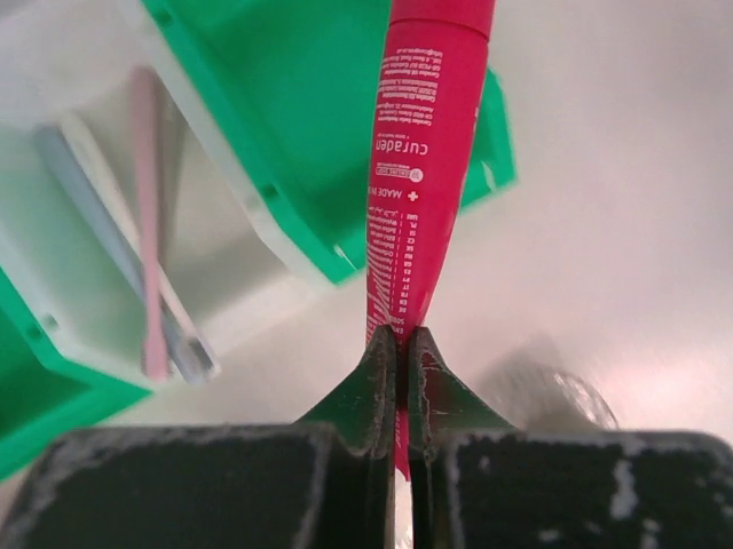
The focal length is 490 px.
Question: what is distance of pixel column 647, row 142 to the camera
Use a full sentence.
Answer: From the lens, pixel column 647, row 142 is about 29.1 centimetres away.

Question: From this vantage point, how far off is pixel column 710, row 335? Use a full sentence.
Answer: The image puts pixel column 710, row 335 at a depth of 30.1 centimetres.

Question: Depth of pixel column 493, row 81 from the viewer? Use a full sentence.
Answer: The image puts pixel column 493, row 81 at a depth of 22.3 centimetres.

